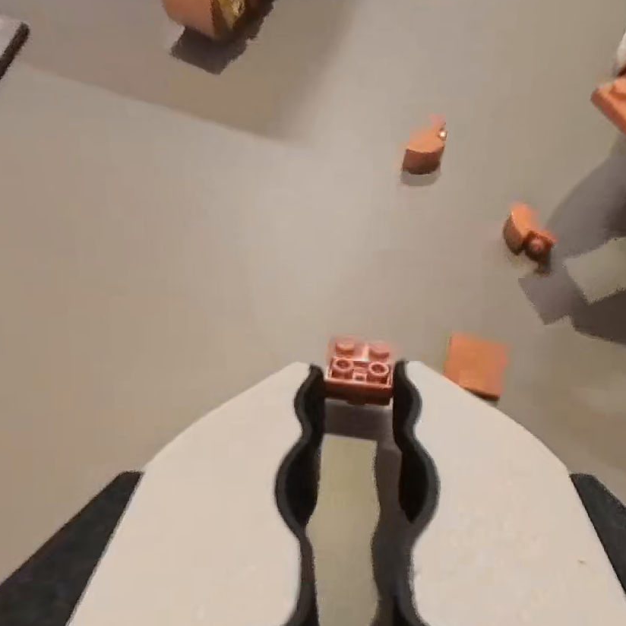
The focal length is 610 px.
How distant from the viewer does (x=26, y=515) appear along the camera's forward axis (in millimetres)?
141

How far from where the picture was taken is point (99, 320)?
0.166 metres

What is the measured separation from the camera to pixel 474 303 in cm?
17.3

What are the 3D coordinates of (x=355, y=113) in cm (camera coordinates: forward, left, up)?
(20.3, -1.5, 5.9)

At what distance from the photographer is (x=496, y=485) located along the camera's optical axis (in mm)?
87

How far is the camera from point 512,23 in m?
0.225

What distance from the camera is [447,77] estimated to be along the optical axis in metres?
0.212

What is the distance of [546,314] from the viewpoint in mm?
173

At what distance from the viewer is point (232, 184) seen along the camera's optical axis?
0.188m

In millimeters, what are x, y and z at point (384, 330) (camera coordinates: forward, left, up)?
(168, -20, -6)

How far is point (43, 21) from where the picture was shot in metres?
0.212
